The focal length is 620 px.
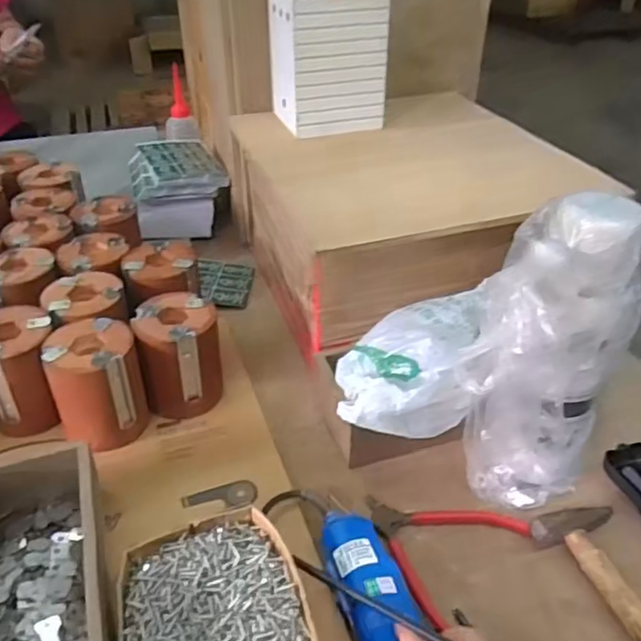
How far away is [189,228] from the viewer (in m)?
0.893

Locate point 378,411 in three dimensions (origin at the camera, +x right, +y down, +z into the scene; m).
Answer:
(0.046, 0.072, 0.499)

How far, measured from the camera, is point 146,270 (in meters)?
0.657

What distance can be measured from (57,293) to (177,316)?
0.424 ft

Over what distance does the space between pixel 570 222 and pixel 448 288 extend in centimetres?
20.6

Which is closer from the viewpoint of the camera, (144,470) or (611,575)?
(611,575)

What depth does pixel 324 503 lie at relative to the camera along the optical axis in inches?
20.77

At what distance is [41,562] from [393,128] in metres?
0.565

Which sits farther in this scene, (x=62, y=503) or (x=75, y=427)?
(x=75, y=427)

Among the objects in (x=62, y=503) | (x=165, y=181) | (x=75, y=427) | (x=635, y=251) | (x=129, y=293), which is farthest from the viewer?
(x=165, y=181)

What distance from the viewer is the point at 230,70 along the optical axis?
2.509 feet

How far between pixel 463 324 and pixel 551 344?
13.5 cm

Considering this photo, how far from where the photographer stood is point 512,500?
1.795 feet

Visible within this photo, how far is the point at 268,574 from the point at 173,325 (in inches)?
9.68

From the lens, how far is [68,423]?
576 mm

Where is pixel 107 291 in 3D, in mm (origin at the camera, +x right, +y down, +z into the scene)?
(-213, -29, 620)

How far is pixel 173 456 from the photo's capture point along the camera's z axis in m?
0.575

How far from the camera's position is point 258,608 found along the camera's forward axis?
415 mm

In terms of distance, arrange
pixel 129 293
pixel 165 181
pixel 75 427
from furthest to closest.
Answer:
pixel 165 181
pixel 129 293
pixel 75 427

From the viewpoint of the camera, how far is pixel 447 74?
33.18 inches

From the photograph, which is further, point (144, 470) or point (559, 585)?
point (144, 470)

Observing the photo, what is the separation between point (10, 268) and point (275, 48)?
1.260 ft

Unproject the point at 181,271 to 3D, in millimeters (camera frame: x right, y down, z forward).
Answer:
(-149, -52, 665)
